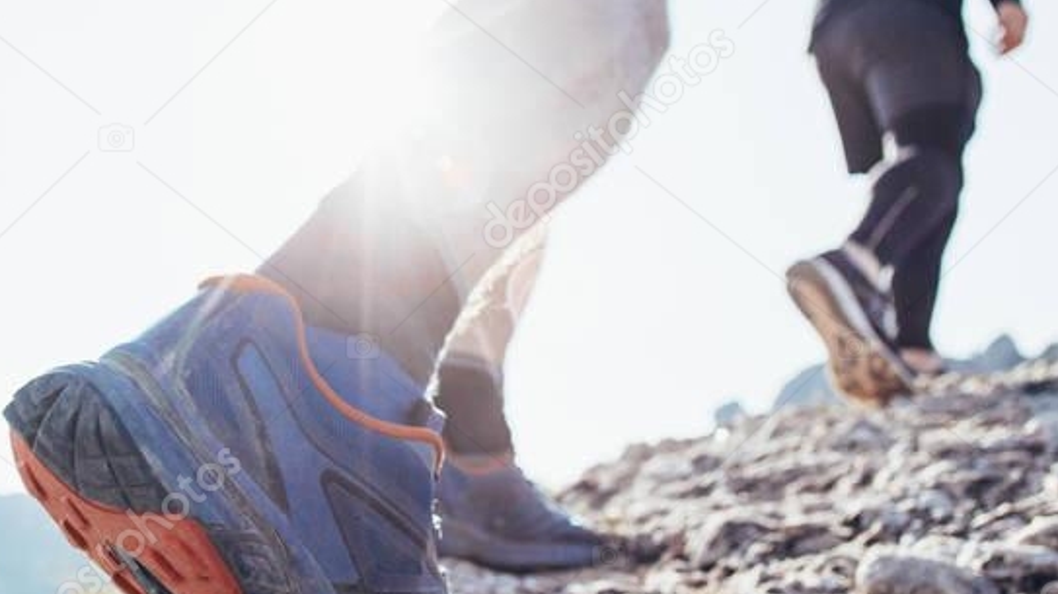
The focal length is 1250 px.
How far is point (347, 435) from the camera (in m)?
0.55
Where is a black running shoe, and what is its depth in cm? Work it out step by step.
Pixel: (509, 520)
Opposite edges: (441, 483), (597, 561)
Size in pixels = sqrt((597 - 441)^2 + (561 - 483)^2) = 174 px
Real size ≈ 15.8 cm
Distance from the camera = focal length * real size / size in pixels = 1250 * 15.8 / 174 = 113.5 cm
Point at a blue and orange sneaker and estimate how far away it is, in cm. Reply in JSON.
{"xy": [285, 540], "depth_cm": 51.6}
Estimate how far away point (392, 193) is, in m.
0.61
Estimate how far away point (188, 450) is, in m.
0.50
